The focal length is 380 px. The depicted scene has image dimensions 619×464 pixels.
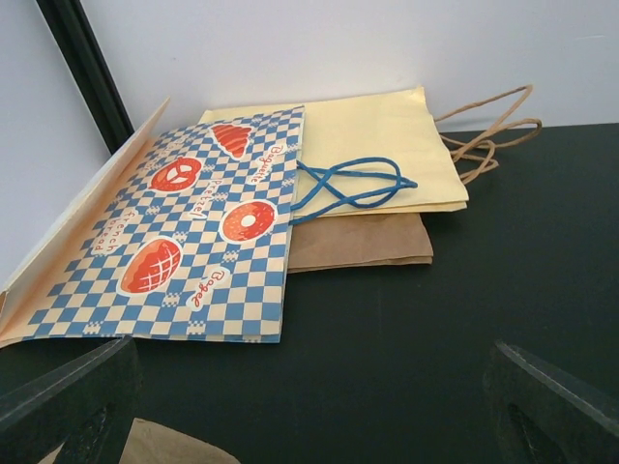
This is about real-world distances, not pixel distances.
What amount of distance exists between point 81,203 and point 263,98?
26.0 centimetres

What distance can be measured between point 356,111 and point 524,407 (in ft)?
1.265

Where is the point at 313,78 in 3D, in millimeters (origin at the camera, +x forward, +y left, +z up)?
(446, -4, 184)

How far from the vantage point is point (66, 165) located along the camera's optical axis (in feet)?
1.367

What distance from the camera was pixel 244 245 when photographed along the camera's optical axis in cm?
28.2

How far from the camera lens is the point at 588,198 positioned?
319mm

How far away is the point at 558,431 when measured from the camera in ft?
0.222

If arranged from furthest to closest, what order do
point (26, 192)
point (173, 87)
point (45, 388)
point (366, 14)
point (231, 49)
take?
point (173, 87), point (231, 49), point (366, 14), point (26, 192), point (45, 388)

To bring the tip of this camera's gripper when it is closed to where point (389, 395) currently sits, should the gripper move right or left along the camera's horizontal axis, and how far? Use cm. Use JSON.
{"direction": "right", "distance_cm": 4.2}

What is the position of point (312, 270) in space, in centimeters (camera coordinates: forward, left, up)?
(28.0, -0.2, -2.6)

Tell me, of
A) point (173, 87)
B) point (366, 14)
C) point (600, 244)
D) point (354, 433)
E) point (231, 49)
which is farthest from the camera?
point (173, 87)

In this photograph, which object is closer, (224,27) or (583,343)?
(583,343)

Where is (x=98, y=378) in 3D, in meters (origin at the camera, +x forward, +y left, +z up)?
(0.078, 0.044, -0.030)

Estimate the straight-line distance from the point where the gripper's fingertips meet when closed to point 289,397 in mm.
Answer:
130

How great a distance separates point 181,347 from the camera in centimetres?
24.5

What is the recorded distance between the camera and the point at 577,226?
0.960ft

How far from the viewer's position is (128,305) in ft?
0.835

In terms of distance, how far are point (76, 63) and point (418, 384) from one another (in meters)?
0.479

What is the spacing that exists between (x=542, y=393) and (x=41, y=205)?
44.7cm

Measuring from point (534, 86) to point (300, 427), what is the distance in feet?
1.455

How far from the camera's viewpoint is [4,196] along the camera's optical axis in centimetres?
34.0

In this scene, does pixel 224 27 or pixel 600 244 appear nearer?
pixel 600 244

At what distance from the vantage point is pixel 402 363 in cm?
21.9

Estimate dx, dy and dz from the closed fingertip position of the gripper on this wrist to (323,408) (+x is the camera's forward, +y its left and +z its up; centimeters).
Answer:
(10.9, -0.6, -6.1)

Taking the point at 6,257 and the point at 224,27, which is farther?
the point at 224,27

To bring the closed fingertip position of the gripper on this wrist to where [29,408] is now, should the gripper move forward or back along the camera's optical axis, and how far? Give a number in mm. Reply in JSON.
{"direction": "back", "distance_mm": 35}

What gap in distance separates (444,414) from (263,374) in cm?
10.2
